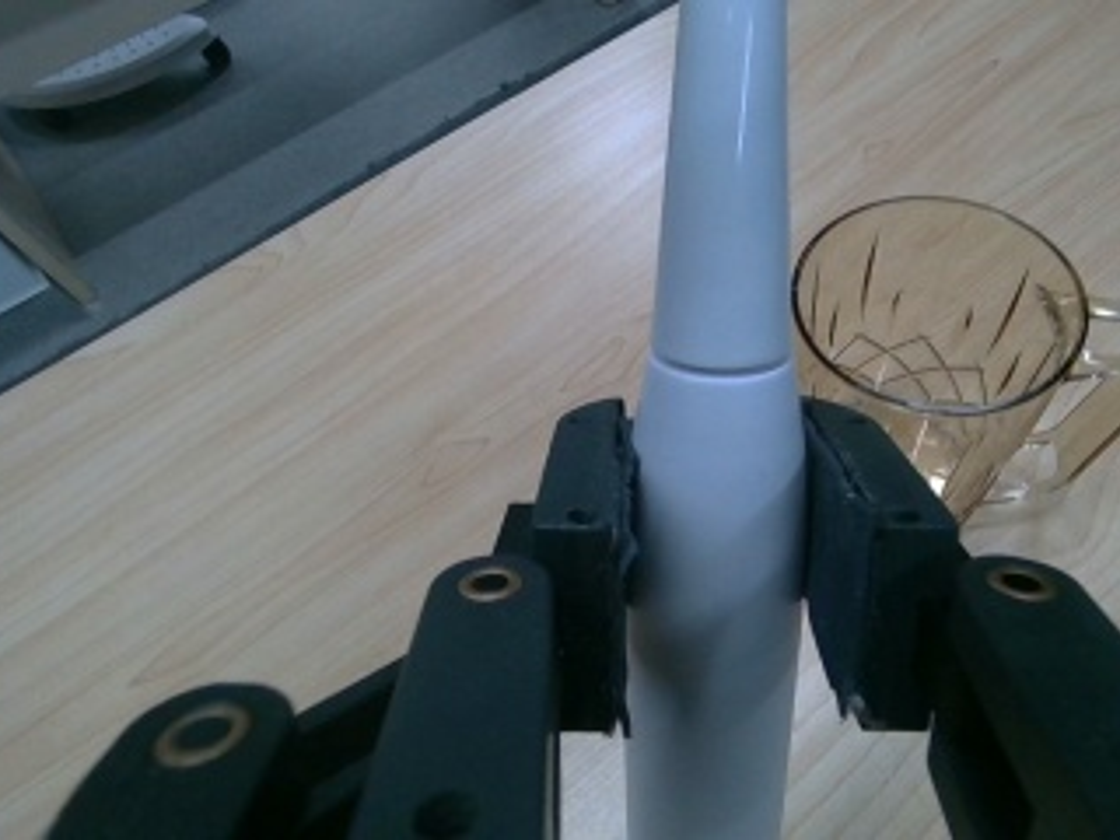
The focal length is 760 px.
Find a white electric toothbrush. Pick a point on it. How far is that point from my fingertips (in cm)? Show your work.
Where the fingertips would meet: pixel (698, 470), depth: about 11.4 cm
White electric toothbrush: pixel (719, 428), depth: about 8.5 cm
Ahead = object depth - fingertip depth = 8.5 - 11.4 = -2.9 cm
Right of the fingertips: about 0.0 cm
Down from the fingertips: about -0.7 cm
Straight-line distance = sqrt(ahead^2 + right^2 + down^2) = sqrt((-2.9)^2 + 0.0^2 + (-0.7)^2) = 3.0 cm
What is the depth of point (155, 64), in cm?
150.0
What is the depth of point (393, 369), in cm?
34.2
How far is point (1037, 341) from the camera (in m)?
0.225
